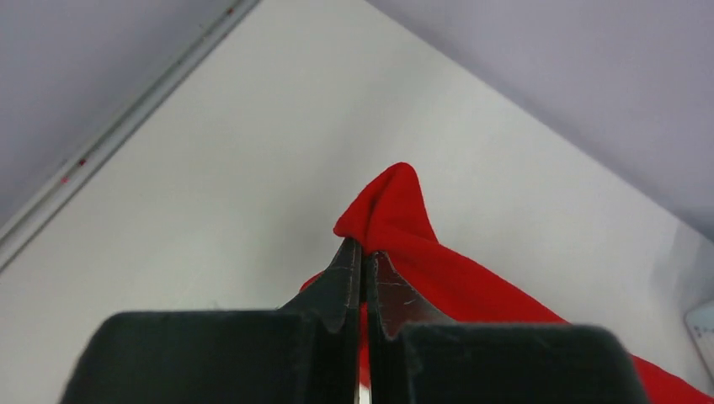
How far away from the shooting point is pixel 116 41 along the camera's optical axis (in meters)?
0.43

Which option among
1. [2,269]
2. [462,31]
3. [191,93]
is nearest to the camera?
[2,269]

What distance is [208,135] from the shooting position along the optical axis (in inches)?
18.44

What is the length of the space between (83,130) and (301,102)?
28.2 cm

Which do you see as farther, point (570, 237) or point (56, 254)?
point (570, 237)

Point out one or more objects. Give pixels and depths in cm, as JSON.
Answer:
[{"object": "metal rail", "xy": [126, 130], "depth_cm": 45.6}]

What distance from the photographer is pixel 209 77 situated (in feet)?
1.61

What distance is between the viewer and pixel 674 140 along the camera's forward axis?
51.9 centimetres

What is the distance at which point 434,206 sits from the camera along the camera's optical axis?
0.51 m

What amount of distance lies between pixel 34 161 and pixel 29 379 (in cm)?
24.1

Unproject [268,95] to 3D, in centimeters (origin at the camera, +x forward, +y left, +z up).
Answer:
(50.3, 13.2, 14.8)

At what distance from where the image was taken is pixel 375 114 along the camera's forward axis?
1.744 ft

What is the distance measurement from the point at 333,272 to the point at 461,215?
17.33 inches

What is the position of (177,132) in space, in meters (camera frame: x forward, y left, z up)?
(0.461, 0.237, 0.089)

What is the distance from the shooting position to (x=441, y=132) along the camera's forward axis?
549mm

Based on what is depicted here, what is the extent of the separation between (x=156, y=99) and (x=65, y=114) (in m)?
0.10

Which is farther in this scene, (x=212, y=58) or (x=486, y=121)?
(x=486, y=121)

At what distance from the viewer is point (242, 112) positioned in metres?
0.49
